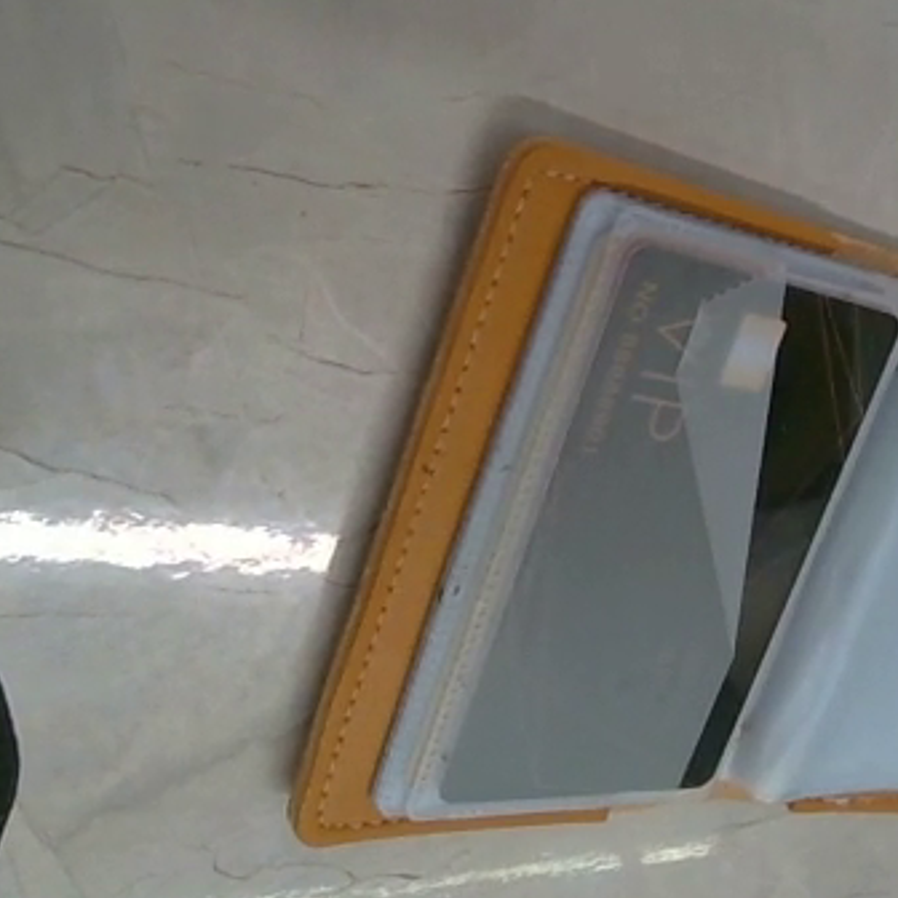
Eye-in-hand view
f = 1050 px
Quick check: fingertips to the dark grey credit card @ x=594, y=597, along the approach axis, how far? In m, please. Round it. roughly 0.05m
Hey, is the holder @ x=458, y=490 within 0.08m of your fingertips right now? yes
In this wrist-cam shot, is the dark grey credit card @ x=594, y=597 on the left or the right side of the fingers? right
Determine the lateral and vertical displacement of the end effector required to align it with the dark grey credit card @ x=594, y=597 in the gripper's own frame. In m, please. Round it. 0.01m to the right and 0.03m down
